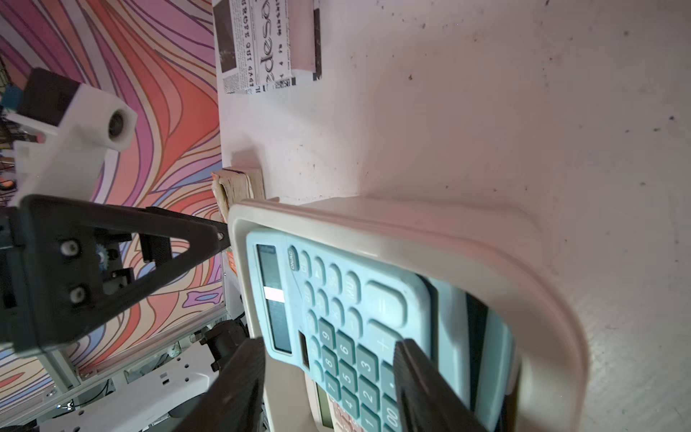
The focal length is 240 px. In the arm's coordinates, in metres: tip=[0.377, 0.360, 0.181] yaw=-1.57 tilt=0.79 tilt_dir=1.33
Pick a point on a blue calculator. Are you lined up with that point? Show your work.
Blue calculator: pixel (339, 303)
Where the gripper would land, going straight down: (389, 307)
Gap right in the picture ≈ -0.035 m
Gap up in the picture ≈ -0.017 m
Picture right, in the arm's axes = (cos(yaw), sin(yaw)) = (cos(-1.57), sin(-1.57)) = (0.001, -1.000)
Picture up, in the arm's axes = (-sin(yaw), cos(yaw)) = (1.000, 0.001)
Move = gap right · picture right + gap up · picture up = -0.035 · (0.001, -1.000) + (-0.017) · (1.000, 0.001) = (-0.017, 0.035) m
New position = tip + move = (0.377, 0.360) + (-0.017, 0.035) = (0.360, 0.395) m
Distance to move = √((-0.017)² + 0.035²) = 0.039 m
Lined up (within 0.02 m)? 0.039 ≥ 0.02, so no
